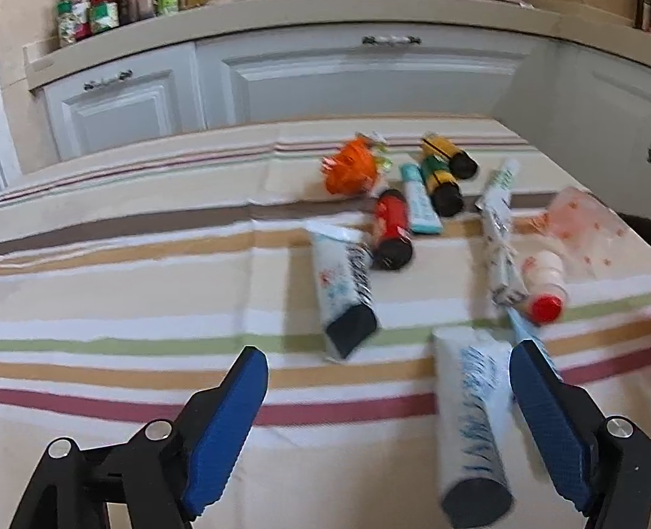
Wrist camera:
The striped tablecloth at (101, 283) is how far from the camera? Reply in plain English.

Looking through the camera, the striped tablecloth at (101, 283) is about 9.4 in away.

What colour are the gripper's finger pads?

The finger pads are blue.

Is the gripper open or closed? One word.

Open

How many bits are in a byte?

Eight bits

What's the camera's distance to the spot at (473, 432)? Reply in plain English.

Along the camera's viewing axis, the spot at (473, 432) is 4.1 in out.

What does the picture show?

A gripper with two fingers faces a striped tablecloth scattered with tubes, small bottles and wrappers, with pale kitchen cabinets behind.

How far off is the red bottle at (392, 232) from whoever took this picture? Reply in plain English.

Relative to the camera, the red bottle at (392, 232) sits at a depth of 8.7 in.

Tell me which of the orange wrapper at (348, 163) and the spot at pixel (520, 98) sits nearer to the lens. Reply in plain English.

Between the spot at pixel (520, 98) and the orange wrapper at (348, 163), the nearer to the camera turns out to be the orange wrapper at (348, 163).

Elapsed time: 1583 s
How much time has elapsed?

1583 seconds

